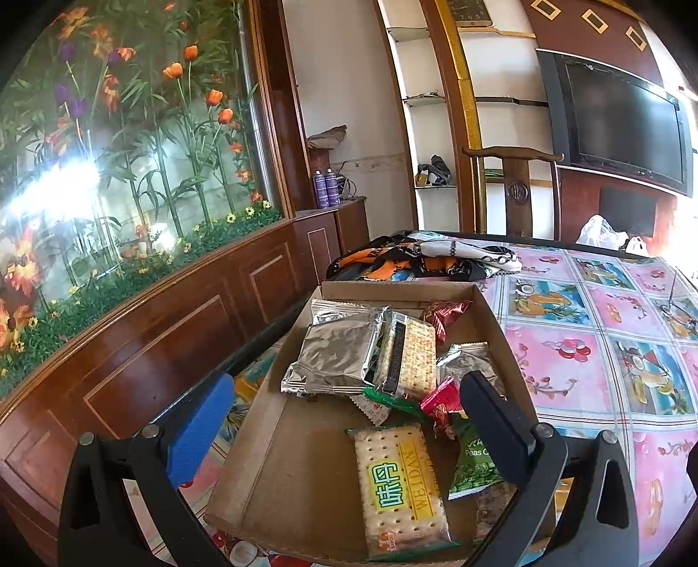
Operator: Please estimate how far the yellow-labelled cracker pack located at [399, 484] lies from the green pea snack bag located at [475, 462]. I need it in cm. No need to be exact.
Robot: 5 cm
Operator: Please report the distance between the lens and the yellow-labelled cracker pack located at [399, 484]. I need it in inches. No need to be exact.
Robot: 5 in
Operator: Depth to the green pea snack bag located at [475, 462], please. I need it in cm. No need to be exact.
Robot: 12 cm
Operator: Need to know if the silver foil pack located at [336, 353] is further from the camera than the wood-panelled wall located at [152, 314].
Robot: no
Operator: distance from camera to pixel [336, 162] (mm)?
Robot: 1667 mm
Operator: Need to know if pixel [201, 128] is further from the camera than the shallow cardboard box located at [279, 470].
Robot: yes
